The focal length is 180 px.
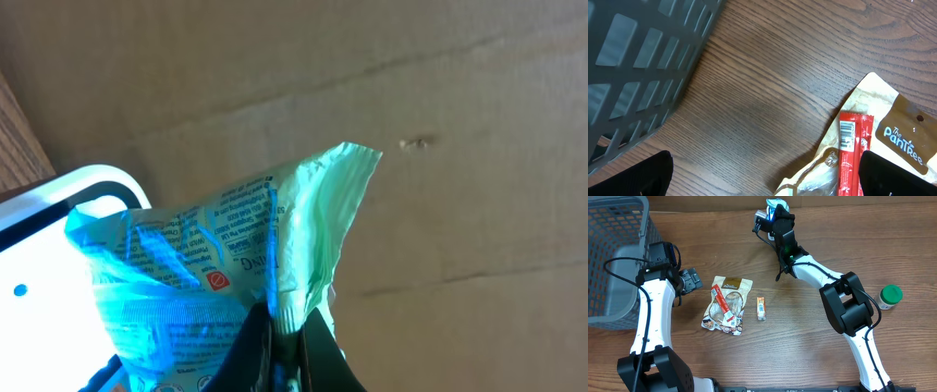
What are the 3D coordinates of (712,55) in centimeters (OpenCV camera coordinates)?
(-6.4, -5.5, 22.6)

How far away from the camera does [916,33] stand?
206 mm

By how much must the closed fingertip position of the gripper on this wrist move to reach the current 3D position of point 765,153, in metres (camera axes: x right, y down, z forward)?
(0.004, 0.038, 0.137)

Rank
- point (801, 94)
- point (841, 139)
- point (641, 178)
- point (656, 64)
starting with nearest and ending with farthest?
point (641, 178) < point (656, 64) < point (841, 139) < point (801, 94)

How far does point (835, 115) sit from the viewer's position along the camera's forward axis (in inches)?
8.70

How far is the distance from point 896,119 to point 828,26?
0.441 ft

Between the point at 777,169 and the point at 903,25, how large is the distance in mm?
232

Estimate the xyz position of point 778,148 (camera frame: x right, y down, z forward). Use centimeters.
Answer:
(2.0, 6.5, 23.0)

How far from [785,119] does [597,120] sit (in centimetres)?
17.7

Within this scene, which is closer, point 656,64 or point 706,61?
point 656,64

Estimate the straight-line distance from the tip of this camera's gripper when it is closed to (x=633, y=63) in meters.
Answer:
0.099

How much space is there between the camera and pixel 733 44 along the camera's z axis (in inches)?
8.76

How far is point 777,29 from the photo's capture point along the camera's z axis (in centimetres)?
21.7

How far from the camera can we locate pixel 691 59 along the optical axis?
0.203 metres

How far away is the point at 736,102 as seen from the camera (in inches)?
9.02

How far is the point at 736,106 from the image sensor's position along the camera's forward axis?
0.229 metres

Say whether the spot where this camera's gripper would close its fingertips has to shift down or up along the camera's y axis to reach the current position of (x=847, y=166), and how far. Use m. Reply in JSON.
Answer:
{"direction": "down", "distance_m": 0.042}

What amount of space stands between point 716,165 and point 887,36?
270 millimetres

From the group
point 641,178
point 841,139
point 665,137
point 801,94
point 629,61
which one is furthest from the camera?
point 665,137

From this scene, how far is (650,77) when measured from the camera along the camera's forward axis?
0.137 meters

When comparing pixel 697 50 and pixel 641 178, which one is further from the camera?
pixel 697 50

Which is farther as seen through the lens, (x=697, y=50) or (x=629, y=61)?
(x=697, y=50)

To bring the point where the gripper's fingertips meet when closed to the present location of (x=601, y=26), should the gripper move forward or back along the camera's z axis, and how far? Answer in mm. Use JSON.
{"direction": "back", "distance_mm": 17}

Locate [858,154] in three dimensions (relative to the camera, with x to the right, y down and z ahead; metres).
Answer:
(0.104, 0.062, 0.192)

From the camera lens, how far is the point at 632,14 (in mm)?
91

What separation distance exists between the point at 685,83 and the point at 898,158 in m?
0.263

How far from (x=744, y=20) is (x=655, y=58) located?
125 millimetres
